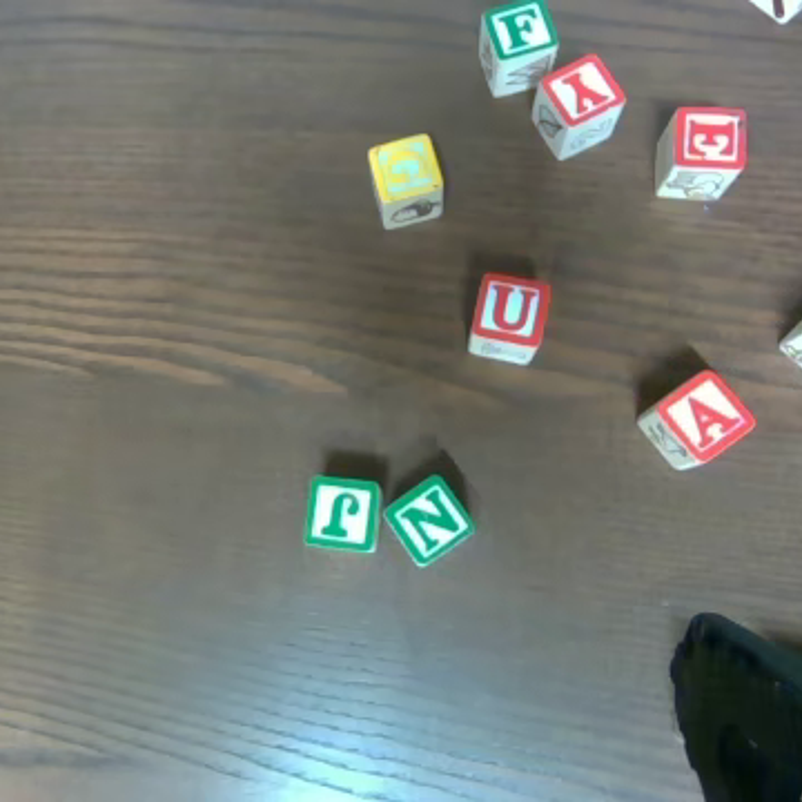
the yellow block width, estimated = 1.2 inches
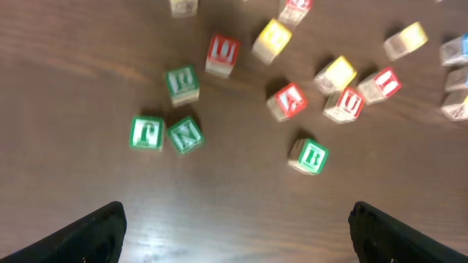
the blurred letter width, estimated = 1.2 inches
